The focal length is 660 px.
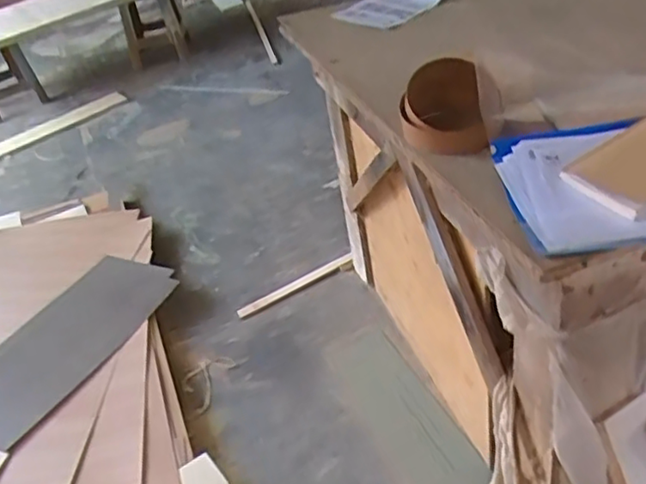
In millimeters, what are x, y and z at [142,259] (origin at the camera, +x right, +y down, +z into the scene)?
(-606, 59, 2200)

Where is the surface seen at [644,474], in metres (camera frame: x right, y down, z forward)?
(0.525, 0.381, 1.075)

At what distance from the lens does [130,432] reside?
63.87 inches

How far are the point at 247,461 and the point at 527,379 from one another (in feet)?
2.629

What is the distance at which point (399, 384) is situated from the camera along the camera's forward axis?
68.21 inches

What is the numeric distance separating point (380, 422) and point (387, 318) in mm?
317

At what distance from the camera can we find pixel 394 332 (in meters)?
1.835

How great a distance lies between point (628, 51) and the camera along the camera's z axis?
4.411 feet

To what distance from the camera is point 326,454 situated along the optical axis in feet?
5.238

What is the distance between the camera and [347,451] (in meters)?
1.597

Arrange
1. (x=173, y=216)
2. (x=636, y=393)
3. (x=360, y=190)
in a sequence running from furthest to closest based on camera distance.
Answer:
(x=173, y=216)
(x=360, y=190)
(x=636, y=393)

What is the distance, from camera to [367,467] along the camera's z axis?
1560 mm

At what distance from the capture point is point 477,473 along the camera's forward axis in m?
1.529

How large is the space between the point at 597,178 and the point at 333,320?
112.3 cm

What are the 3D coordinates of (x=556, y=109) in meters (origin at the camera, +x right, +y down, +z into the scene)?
(0.375, -0.213, 1.059)

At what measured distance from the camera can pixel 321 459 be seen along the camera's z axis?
1.585 metres

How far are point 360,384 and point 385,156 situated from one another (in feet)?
2.297

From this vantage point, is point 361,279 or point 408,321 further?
point 361,279

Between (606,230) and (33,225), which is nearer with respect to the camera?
(606,230)

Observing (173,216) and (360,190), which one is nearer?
(360,190)

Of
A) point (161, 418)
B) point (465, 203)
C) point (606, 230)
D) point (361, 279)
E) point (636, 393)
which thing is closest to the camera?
point (606, 230)

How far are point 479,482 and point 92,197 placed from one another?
1.916m

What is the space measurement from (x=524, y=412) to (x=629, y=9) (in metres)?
0.925
